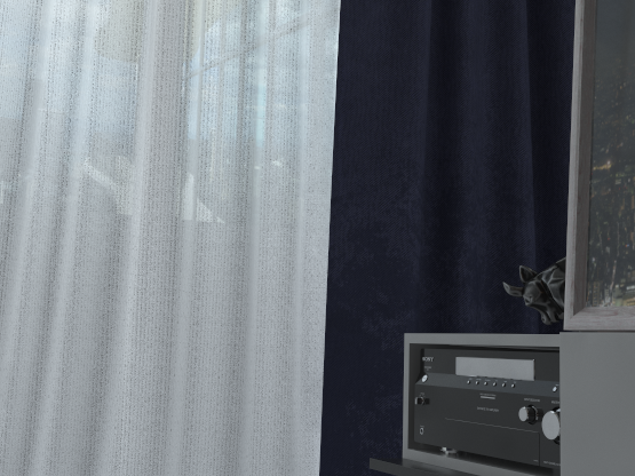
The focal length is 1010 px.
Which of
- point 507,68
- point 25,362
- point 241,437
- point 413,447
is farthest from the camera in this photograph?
point 507,68

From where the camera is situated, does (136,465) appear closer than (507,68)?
Yes

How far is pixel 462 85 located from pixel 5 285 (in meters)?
1.23

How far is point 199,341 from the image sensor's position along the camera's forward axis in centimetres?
226

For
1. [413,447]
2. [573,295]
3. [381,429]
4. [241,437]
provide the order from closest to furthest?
[573,295], [413,447], [241,437], [381,429]

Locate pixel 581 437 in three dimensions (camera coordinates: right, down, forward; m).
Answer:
(0.28, 0.21, 1.13)

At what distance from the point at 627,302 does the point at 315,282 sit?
1345mm

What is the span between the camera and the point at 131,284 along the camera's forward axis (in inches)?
85.8

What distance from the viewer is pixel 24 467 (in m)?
2.03

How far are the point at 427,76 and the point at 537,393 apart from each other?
1.33 meters

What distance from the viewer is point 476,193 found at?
8.37 feet

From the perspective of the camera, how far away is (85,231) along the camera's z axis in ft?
7.12

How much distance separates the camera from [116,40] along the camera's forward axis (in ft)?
7.25

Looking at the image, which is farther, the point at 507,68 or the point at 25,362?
the point at 507,68

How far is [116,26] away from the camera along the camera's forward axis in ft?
7.28

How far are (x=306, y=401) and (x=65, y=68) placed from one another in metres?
0.94

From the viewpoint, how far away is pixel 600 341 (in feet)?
3.64

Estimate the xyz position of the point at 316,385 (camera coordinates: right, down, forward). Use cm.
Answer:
(0, 34, 238)

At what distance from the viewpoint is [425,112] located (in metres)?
2.48

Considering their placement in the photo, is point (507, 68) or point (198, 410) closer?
point (198, 410)

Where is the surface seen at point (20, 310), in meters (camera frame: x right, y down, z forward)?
(-0.63, 0.15, 2.09)

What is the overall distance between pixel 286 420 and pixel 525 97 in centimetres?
101

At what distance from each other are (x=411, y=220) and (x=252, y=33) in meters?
0.58
